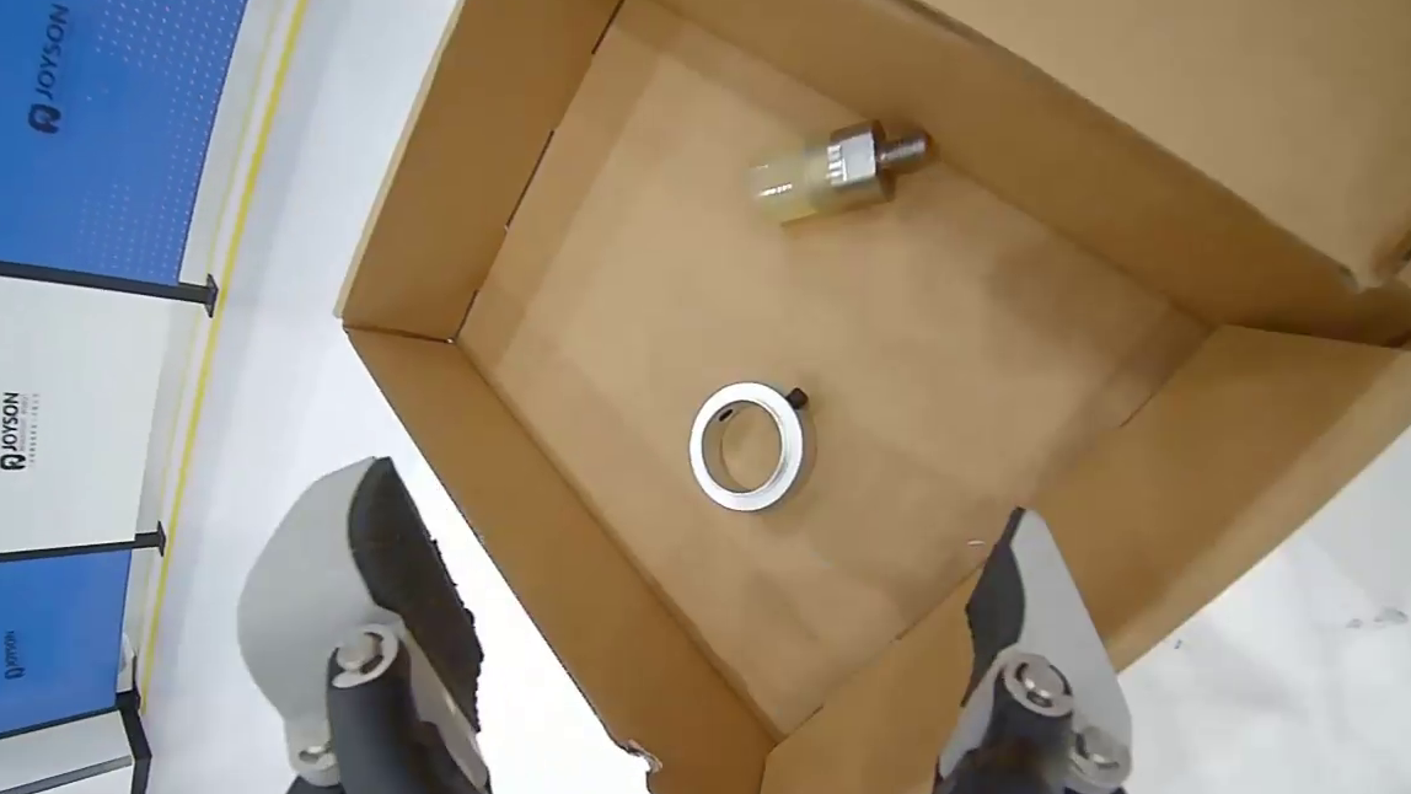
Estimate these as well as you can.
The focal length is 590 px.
length of the stud ... 0.064 m
measured depth of the stud ... 0.197 m
the stud span across ... 0.025 m
